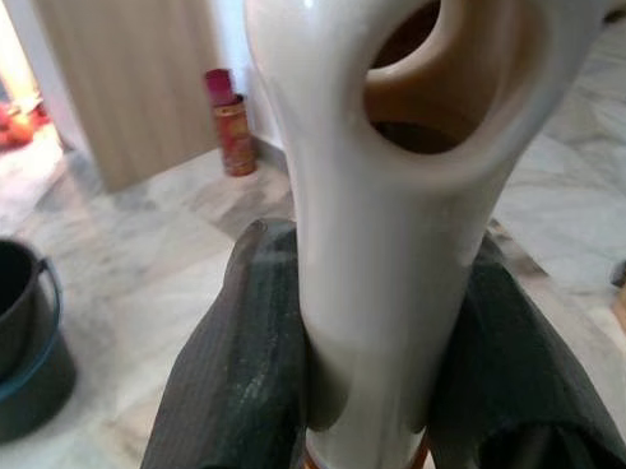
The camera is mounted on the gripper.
Question: What's the range from the camera to the spot at pixel column 323, row 361?
A) 9 inches
B) 5 inches
C) 3 inches
Answer: C

Question: Report the point-to-point distance between the spot at pixel column 414, row 72 and the spot at pixel column 582, row 300.
A) 23 inches
B) 97 inches
C) 197 inches
D) 48 inches
Answer: D

Question: Distance from camera to the spot at pixel column 420, row 69: does it exceed 5.3 inches?
A) Yes
B) No
Answer: B

Question: What distance is the spot at pixel column 582, row 300 from the camera at?
A) 179 inches
B) 362 inches
C) 44 inches
D) 89 inches
Answer: C

Question: The spot at pixel column 597, row 298 from the spot at pixel column 319, row 348, distance?
A) 29 inches
B) 48 inches
C) 18 inches
Answer: B

Question: Find the distance between the spot at pixel column 319, row 348 and the camera.
A) 3 inches
B) 7 inches
C) 2 inches
D) 4 inches
Answer: A

Question: From where this photo was taken, how far away is the spot at pixel column 597, row 298?
A) 20 inches
B) 14 inches
C) 44 inches
D) 30 inches
Answer: C

